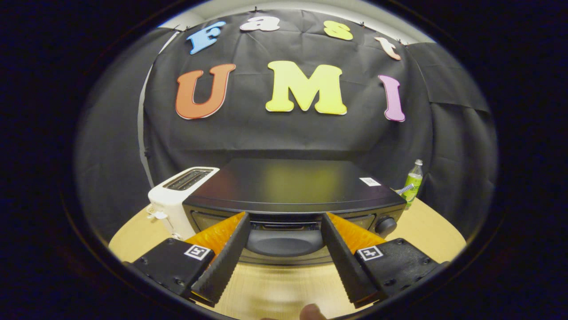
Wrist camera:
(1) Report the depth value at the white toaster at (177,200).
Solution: Maybe 17.9 centimetres.
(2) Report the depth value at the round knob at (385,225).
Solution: Maybe 14.4 centimetres.
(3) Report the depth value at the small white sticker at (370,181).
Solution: Maybe 22.3 centimetres.
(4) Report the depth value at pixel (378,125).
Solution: Maybe 56.2 centimetres.
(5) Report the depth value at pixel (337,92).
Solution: Maybe 53.1 centimetres.
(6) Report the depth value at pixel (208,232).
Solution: Maybe 9.3 centimetres.
